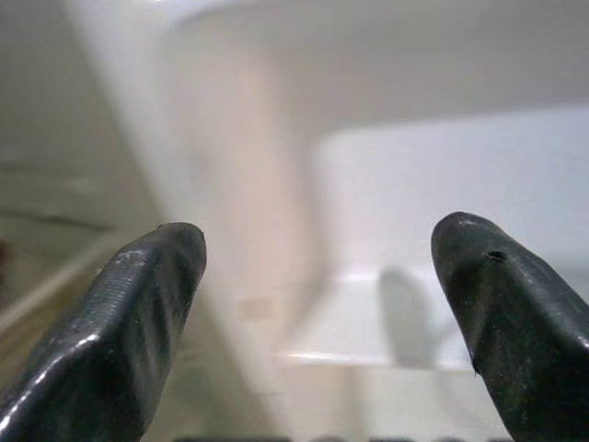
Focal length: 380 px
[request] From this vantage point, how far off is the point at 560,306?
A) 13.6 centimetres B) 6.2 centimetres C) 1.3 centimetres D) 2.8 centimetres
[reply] B)
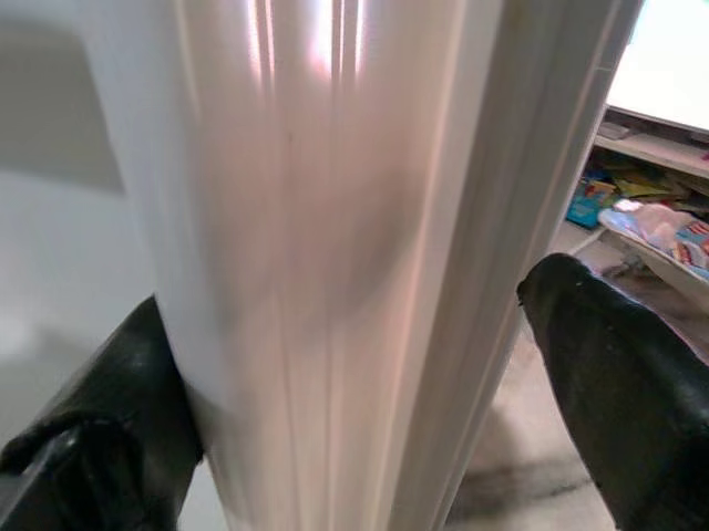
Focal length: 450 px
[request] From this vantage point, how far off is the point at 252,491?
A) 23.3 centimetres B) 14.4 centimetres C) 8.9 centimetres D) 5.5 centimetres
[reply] C)
